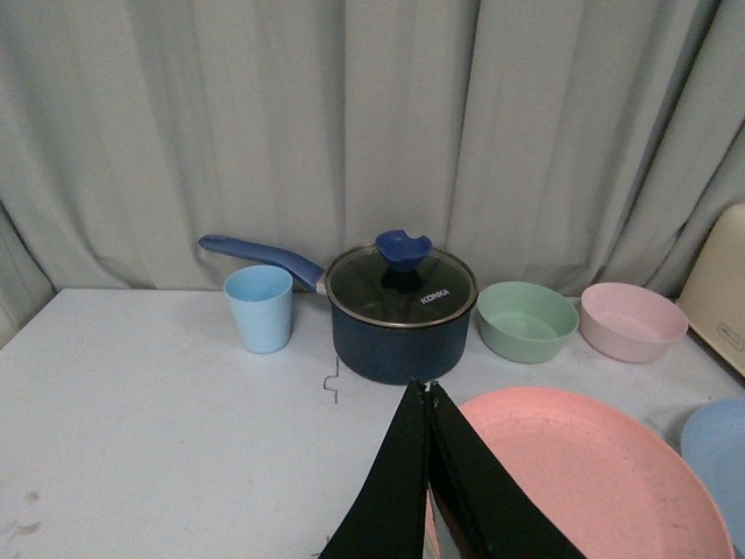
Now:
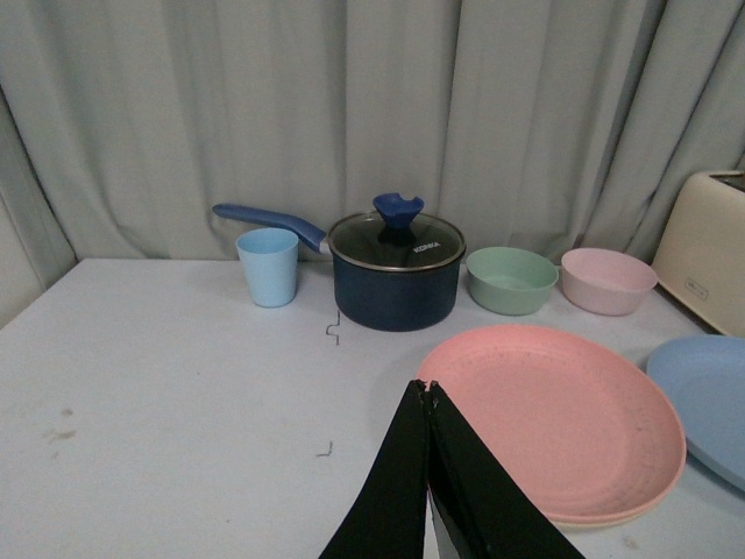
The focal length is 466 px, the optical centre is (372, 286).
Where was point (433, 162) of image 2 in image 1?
[442, 193]
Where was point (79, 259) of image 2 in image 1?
[57, 289]
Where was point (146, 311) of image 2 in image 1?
[126, 358]
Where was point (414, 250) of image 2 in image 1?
[422, 301]
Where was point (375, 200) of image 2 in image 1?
[378, 240]
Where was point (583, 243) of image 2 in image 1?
[605, 276]
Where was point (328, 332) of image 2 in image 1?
[326, 386]
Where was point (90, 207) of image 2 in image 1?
[64, 239]
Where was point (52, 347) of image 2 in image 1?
[21, 406]
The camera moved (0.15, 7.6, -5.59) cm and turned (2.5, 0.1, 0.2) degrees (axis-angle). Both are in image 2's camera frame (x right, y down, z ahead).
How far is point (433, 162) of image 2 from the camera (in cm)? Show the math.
Same point in image 1: (442, 193)
Lens distortion: small
Corrected for the turn = (442, 193) rotated by (-2.5, -0.1, -0.2) degrees = (440, 214)
Disparity in y = 214 - 162 = 52 px
Pixels from centre = 214 - 286 = -72 px
Depth = (focal length * move down - pixels from centre * move ahead) / disparity = (466 * 7.6 - (-72) * (-5.59)) / 52 = (3541.6 - 402.48) / 52 = 3139.12 / 52 = 60.4 cm
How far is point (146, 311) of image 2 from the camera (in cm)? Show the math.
Same point in image 1: (126, 358)
Lens distortion: small
Corrected for the turn = (126, 358) rotated by (-2.5, -0.1, -0.2) degrees = (123, 380)
Disparity in y = 380 - 311 = 69 px
Pixels from centre = 380 - 286 = 94 px
Depth = (focal length * move down - pixels from centre * move ahead) / disparity = (466 * 7.6 - 94 * (-5.59)) / 69 = (3541.6 - (-525.46)) / 69 = 4067.06 / 69 = 58.9 cm
